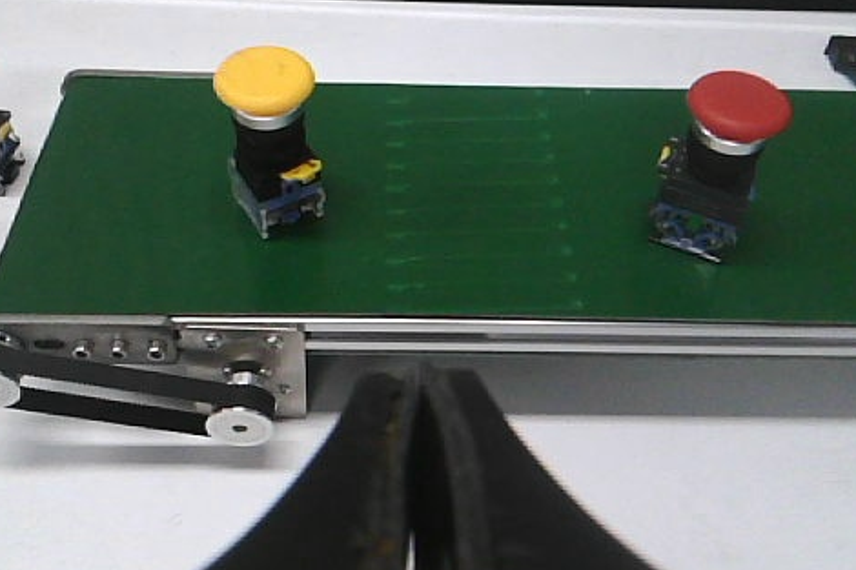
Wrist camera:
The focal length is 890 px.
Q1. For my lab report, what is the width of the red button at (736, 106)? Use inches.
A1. 1.5 inches.

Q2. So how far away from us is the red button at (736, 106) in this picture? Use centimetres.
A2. 35.0 centimetres.

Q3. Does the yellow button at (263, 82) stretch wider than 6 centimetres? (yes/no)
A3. No.

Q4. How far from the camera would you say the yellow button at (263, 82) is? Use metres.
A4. 0.338 metres.

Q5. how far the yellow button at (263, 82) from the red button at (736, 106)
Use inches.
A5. 7.2 inches.

